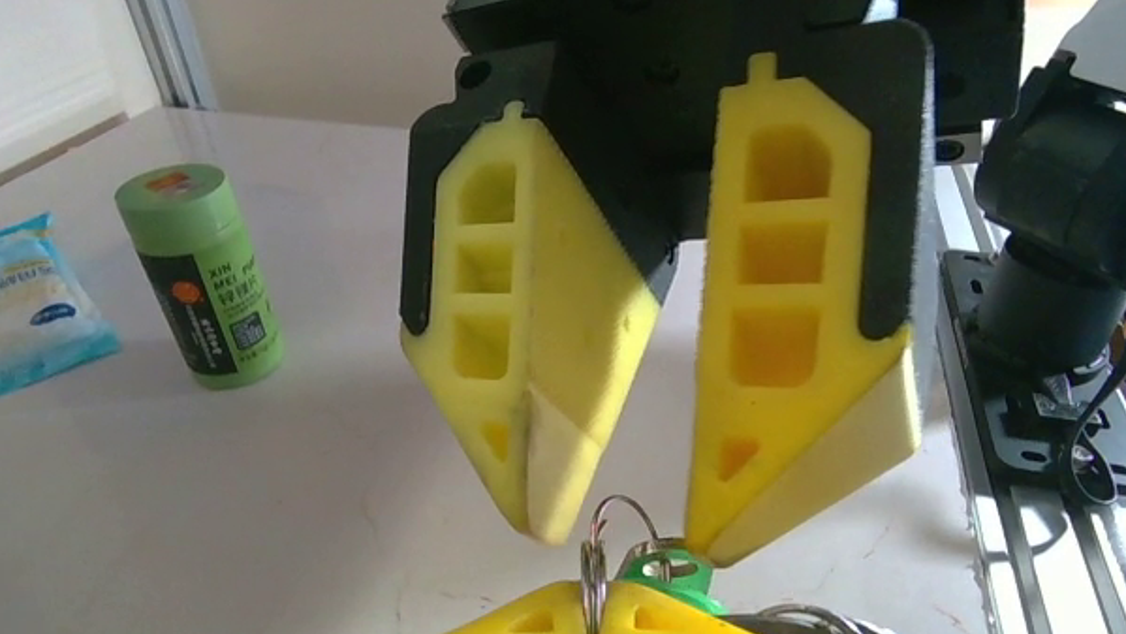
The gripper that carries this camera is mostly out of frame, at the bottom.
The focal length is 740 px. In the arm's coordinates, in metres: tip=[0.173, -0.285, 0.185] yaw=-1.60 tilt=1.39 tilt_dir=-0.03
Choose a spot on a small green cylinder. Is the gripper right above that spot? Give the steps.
Small green cylinder: at (205, 273)
Going straight down, the gripper lands: below the image
Gap right in the image ≈ -0.185 m
Gap up in the image ≈ 0.247 m
Image right, in the arm's axes = (cos(yaw), sin(yaw)) = (cos(-1.60), sin(-1.60)) = (-0.029, -1.000)
Image up, in the arm's axes = (-sin(yaw), cos(yaw)) = (1.000, -0.029)
Move = gap right × image right + gap up × image up = -0.185 × (-0.029, -1.000) + 0.247 × (1.000, -0.029) = (0.252, 0.178) m
Goal = tip + move = (0.173, -0.285) + (0.252, 0.178) = (0.425, -0.107) m
Distance to move = √(0.252² + 0.178²) = 0.309 m
Lined up (within 0.02 m)? 0.309 ≥ 0.02, so no
